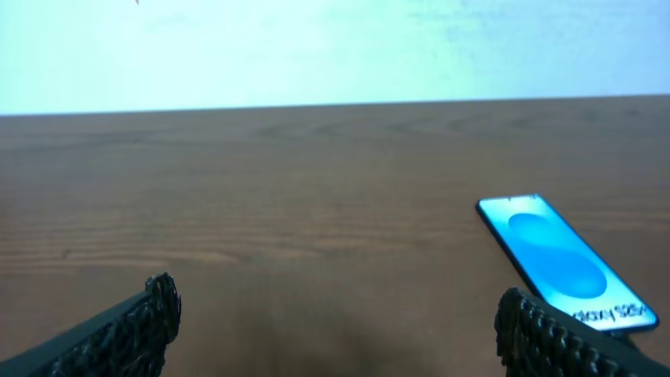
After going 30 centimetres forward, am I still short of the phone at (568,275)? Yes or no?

No.

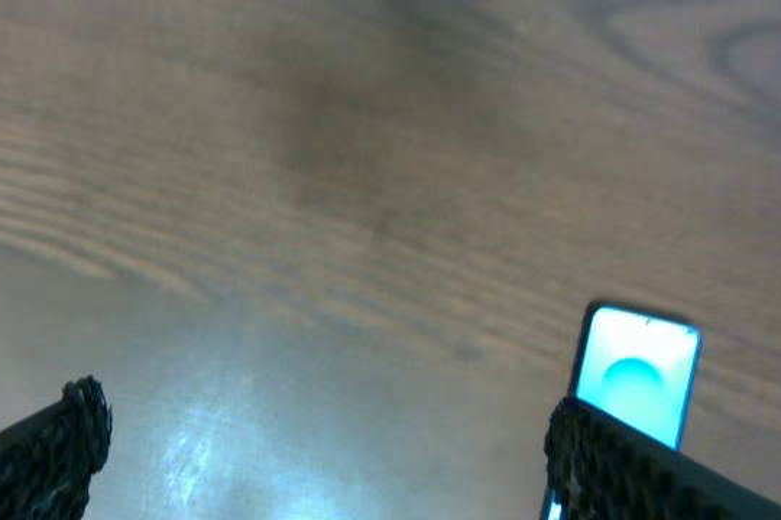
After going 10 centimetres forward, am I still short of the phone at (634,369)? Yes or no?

Yes.

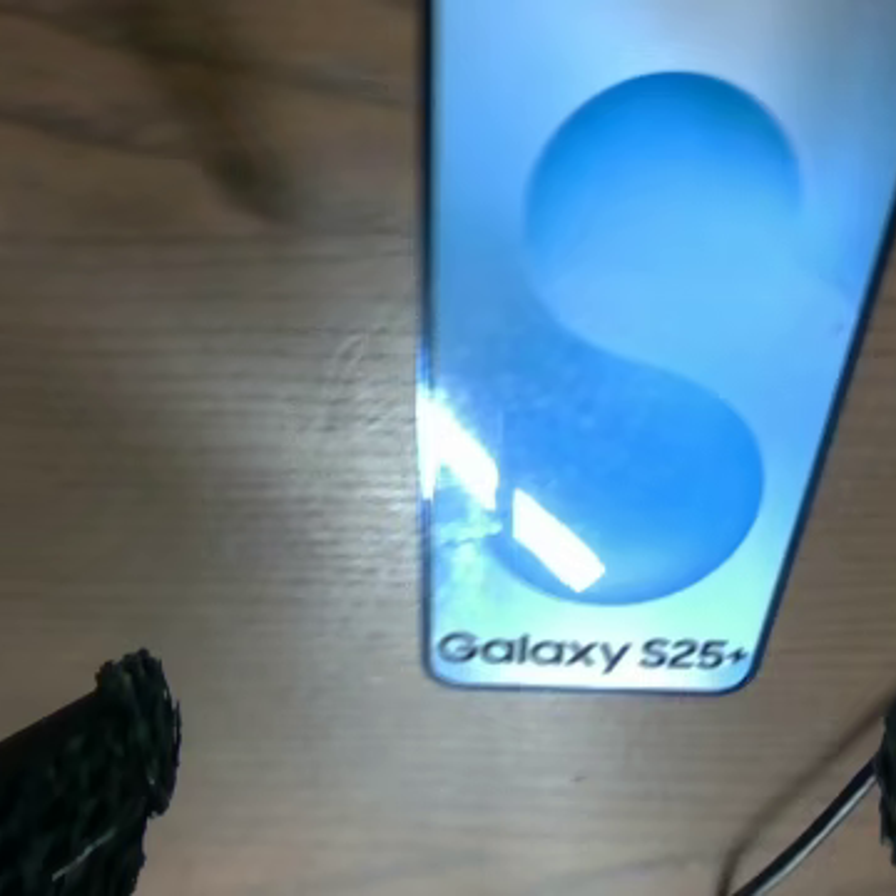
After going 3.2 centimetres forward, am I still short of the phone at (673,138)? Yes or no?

Yes.

